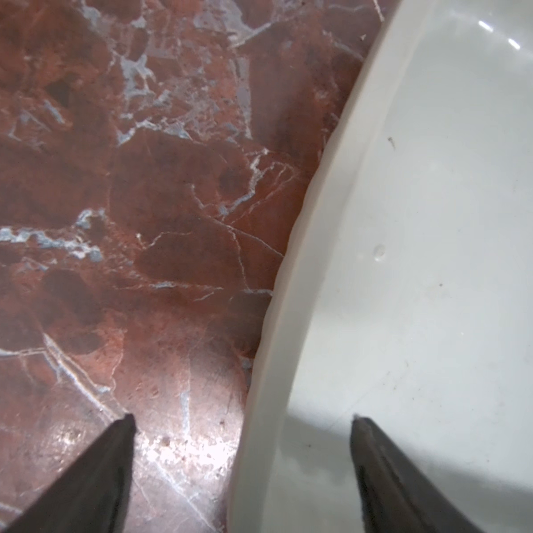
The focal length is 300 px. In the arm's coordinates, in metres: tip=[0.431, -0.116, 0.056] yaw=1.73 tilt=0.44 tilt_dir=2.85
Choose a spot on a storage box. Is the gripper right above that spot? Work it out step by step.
Storage box: at (301, 278)
Going straight down, the gripper lands at: (241, 433)
Offset right in the image ≈ 0.010 m
Offset up in the image ≈ 0.049 m
Image right, in the arm's axes = (cos(yaw), sin(yaw)) = (cos(1.73), sin(1.73)) = (-0.159, 0.987)
Image up, in the arm's axes = (-sin(yaw), cos(yaw)) = (-0.987, -0.159)
Move = offset right × image right + offset up × image up = 0.010 × (-0.159, 0.987) + 0.049 × (-0.987, -0.159) = (-0.050, 0.002) m
Target = tip + move = (0.431, -0.116) + (-0.050, 0.002) = (0.381, -0.114) m
Distance to move = √((-0.050)² + 0.002²) = 0.050 m
Lined up (within 0.02 m)? 0.050 ≥ 0.02, so no
